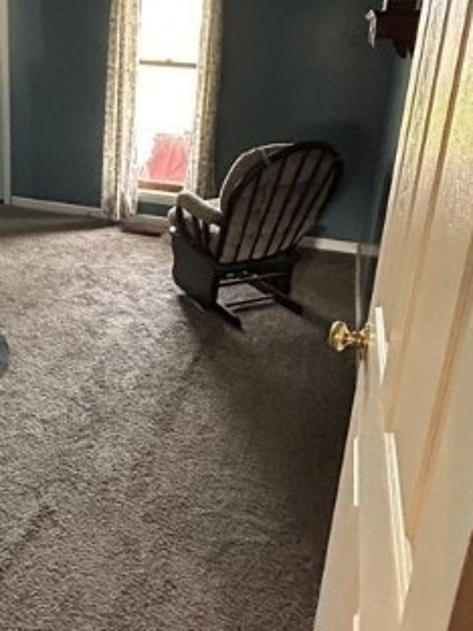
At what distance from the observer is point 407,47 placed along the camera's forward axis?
2.20 m

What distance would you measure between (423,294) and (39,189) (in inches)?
176

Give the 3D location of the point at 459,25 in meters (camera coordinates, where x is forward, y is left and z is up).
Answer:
(0.72, -0.25, 0.33)

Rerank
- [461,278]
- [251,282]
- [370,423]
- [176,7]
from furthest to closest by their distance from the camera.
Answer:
[176,7]
[251,282]
[370,423]
[461,278]

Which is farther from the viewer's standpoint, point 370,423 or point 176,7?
point 176,7

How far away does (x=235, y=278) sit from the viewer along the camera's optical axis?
344 centimetres

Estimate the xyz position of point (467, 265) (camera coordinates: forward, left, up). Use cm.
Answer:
(52, -17, 4)

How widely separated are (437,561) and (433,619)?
0.03m

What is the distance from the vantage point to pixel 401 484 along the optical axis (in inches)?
26.8

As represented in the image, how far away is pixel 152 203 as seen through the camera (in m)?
4.64

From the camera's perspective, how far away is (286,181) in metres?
3.05

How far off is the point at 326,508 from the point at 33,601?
0.96 metres

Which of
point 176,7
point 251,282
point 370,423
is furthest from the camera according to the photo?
point 176,7

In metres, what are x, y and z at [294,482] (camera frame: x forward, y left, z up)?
(2.31, -0.17, -0.53)

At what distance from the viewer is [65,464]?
2.21 meters

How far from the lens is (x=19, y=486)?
82.0 inches

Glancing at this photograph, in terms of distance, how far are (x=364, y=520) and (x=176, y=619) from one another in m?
1.08

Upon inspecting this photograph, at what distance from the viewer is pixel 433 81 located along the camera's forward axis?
35.5 inches

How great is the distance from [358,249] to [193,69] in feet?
5.55

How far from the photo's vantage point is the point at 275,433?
2.54m

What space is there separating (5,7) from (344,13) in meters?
2.39

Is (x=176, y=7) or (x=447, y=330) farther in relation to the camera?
(x=176, y=7)
